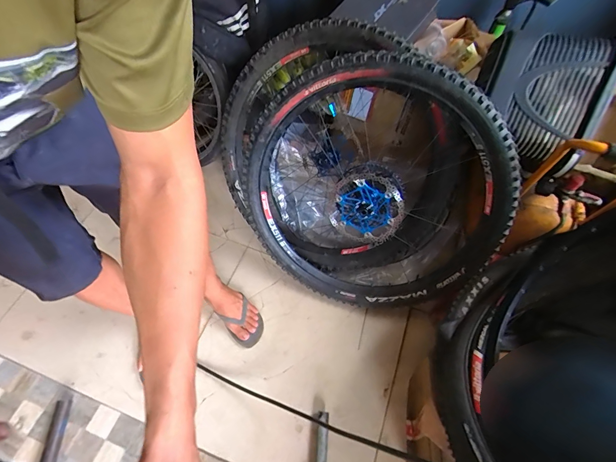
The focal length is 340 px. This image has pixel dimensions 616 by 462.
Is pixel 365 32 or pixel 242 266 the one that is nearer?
pixel 365 32

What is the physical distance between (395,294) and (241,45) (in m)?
0.932

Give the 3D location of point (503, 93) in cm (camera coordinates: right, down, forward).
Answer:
(46.2, -32.5, 80.7)

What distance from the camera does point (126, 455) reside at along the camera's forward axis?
89.8 centimetres

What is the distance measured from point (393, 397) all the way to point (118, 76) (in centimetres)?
102.8

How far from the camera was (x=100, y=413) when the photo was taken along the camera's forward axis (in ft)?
3.068

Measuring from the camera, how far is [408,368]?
1011 millimetres

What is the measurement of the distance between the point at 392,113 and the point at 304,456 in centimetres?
99.5

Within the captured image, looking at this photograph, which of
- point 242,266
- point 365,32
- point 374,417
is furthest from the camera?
point 242,266

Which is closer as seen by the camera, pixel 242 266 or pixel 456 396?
pixel 456 396

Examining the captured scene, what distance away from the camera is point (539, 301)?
83.3 cm

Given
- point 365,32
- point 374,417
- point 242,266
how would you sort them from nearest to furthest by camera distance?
1. point 365,32
2. point 374,417
3. point 242,266

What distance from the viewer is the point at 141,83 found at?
0.236 metres

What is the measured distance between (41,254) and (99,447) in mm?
680

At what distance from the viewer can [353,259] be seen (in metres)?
1.068

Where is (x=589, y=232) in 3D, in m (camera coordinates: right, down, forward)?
(0.618, 0.004, 0.749)

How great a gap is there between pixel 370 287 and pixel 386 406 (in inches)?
13.27

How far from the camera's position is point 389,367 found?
1025 millimetres

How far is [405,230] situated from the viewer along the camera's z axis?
3.164ft

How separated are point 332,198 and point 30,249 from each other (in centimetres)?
77.7

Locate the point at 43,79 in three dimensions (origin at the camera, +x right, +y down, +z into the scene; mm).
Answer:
(-174, -100, 224)

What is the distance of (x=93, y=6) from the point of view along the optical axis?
203 mm

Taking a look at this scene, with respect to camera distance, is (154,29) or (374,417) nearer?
(154,29)
